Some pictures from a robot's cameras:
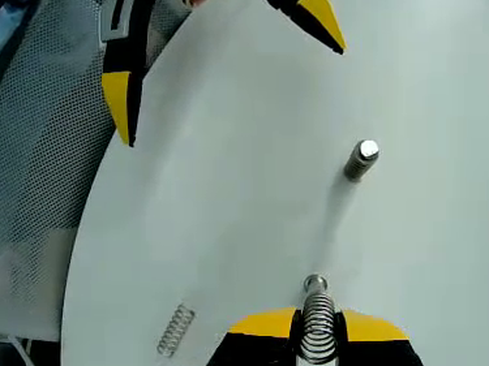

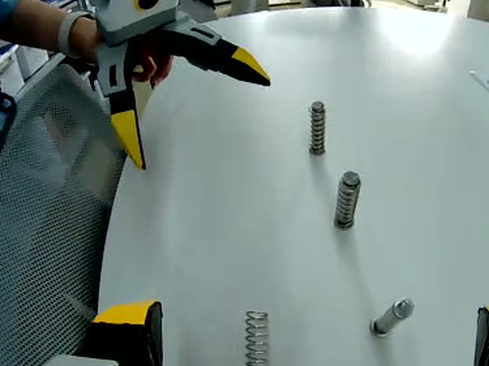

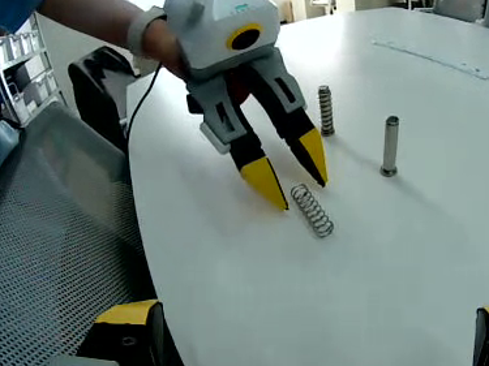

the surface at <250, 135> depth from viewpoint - 22.0 centimetres
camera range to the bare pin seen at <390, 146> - 21.0 centimetres
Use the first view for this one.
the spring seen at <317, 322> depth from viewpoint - 9.9 centimetres
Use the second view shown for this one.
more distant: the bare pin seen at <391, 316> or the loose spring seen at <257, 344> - The loose spring
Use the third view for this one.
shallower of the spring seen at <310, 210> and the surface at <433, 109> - The spring seen at <310, 210>
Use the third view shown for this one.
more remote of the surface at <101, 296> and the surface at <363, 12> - The surface at <363, 12>
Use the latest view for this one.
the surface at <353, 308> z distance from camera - 15.6 centimetres
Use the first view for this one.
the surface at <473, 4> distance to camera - 20.6 centimetres
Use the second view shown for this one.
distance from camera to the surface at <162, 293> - 21.2 centimetres
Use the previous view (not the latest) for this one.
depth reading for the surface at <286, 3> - 344.6 centimetres
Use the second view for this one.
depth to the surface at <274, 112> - 33.8 centimetres
